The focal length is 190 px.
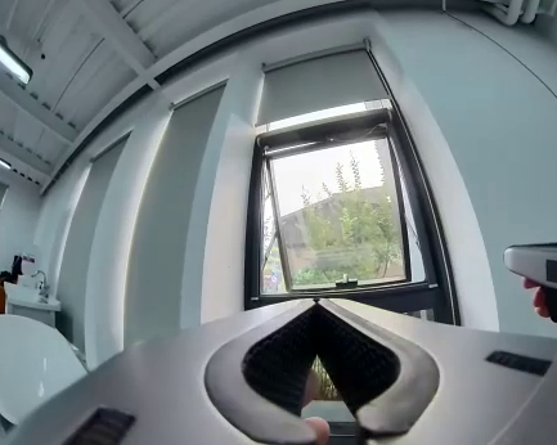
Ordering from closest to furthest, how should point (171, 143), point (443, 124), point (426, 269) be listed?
point (443, 124) < point (426, 269) < point (171, 143)

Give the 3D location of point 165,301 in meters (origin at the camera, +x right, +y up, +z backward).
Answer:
(-0.573, -0.396, -0.922)

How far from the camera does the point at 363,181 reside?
920 millimetres

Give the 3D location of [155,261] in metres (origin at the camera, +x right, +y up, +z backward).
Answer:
(-0.679, -0.219, -1.022)

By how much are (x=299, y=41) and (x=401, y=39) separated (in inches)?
26.50

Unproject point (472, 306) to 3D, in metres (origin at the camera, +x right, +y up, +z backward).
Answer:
(0.498, -0.247, -0.343)

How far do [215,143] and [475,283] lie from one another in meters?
0.973

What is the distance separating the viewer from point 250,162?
0.926 meters

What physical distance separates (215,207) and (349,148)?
28.55 inches

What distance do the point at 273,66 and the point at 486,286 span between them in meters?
1.589

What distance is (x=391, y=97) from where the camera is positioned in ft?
2.376

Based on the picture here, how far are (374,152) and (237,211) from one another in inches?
29.13

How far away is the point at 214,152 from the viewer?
72.0cm

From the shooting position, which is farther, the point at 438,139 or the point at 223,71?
the point at 223,71

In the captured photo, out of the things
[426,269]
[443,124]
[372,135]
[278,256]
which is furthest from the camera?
[278,256]

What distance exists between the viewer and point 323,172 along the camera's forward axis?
3.249 feet

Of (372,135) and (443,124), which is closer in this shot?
(443,124)

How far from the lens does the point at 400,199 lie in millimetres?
821

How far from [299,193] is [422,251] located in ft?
2.224

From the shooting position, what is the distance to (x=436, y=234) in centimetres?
51.7

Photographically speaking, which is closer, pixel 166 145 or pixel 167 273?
pixel 167 273

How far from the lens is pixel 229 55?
108.9 centimetres

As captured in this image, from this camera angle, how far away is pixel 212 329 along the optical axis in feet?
0.269
